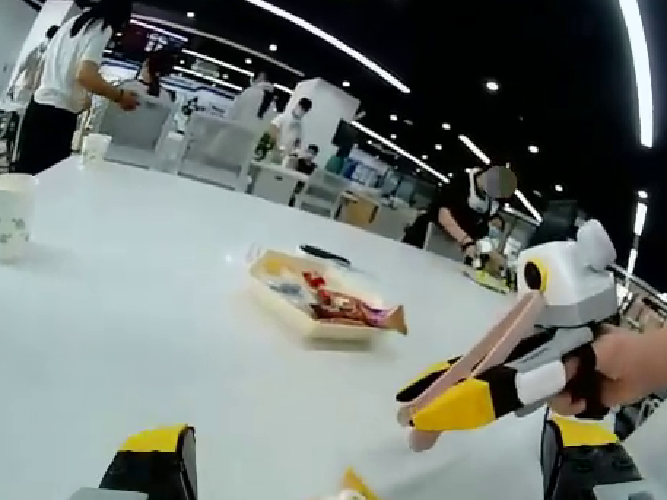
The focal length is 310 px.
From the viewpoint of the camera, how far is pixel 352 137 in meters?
3.973

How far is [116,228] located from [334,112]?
17.883 ft

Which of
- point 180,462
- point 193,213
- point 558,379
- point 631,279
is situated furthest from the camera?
point 631,279

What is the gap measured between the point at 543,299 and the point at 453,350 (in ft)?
1.067

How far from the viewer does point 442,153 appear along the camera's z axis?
5.148 metres

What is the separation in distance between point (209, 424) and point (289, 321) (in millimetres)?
177

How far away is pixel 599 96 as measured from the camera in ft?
6.626

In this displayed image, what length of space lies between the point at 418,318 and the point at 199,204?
55.7cm

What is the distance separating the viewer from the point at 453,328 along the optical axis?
22.94 inches

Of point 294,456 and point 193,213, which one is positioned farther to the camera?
point 193,213

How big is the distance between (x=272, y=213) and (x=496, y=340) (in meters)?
0.791

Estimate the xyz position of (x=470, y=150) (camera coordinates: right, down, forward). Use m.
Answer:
(2.376, -1.823, 4.925)

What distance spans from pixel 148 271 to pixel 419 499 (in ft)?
1.210

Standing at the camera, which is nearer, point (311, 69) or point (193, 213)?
point (193, 213)

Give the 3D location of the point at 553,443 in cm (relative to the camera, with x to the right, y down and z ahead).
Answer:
(7.5, 6.5, 7.0)

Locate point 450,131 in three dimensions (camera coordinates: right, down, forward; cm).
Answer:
(201.3, -215.8, 496.5)

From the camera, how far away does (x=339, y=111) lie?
527.8cm

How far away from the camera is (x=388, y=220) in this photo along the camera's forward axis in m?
4.840

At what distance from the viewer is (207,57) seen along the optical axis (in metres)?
4.980

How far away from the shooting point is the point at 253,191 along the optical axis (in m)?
2.810

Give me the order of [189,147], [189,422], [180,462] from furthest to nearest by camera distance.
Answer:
[189,147], [189,422], [180,462]

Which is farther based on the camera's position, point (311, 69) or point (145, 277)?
point (311, 69)

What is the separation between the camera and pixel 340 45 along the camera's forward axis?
3413 mm
